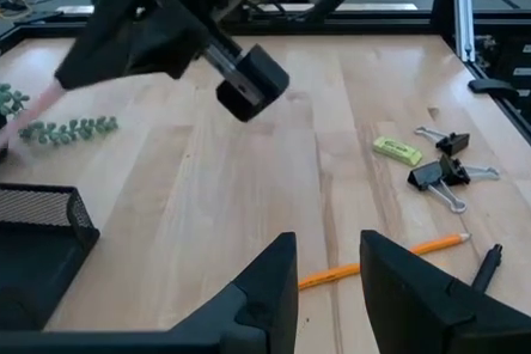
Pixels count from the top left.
Report the horizontal and vertical correction that brings the gripper in line with the orange pencil at (342, 272). In cm, please.
Answer: Right: 3 centimeters and down: 11 centimeters.
Fingertips to the organizer at (0, 242): how far? In cm, please.
Answer: 32 centimeters.
Fingertips to the pen at (492, 261), what's the distance? In cm, please.
Answer: 23 centimeters.
Would the gripper still be short of the orange pencil at (342, 272) after advancing 9 centimeters in the direction it points? Yes or no?
Answer: Yes.
